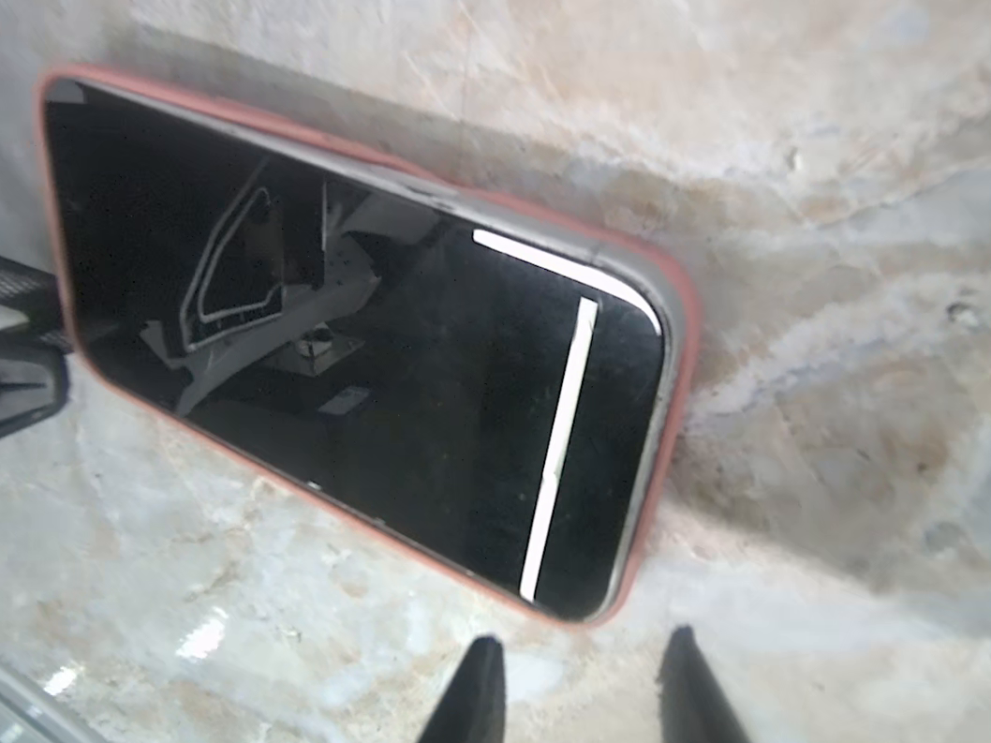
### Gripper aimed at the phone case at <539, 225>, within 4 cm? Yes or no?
No

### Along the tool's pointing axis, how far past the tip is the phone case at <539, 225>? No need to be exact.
4 cm

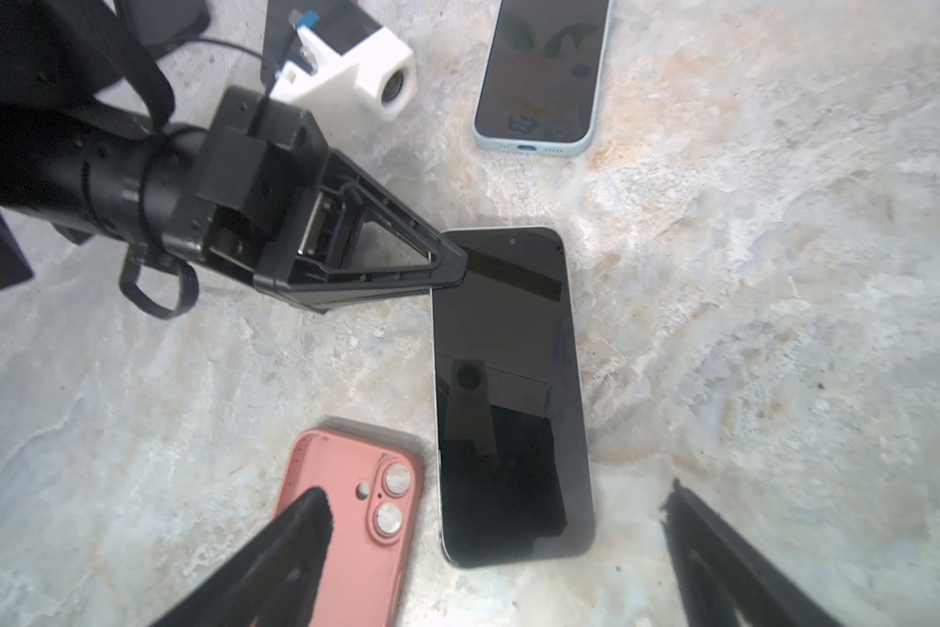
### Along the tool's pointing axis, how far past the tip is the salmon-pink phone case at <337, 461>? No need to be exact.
8 cm

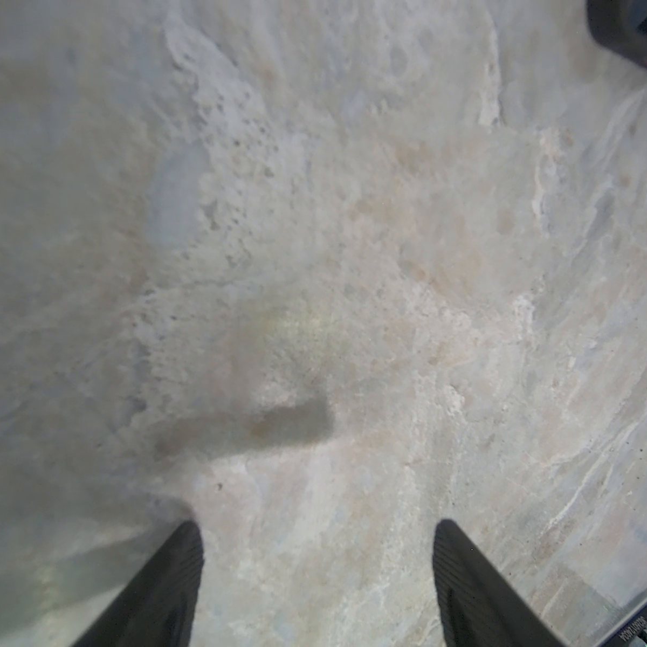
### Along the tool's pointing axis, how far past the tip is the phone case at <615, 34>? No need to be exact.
7 cm

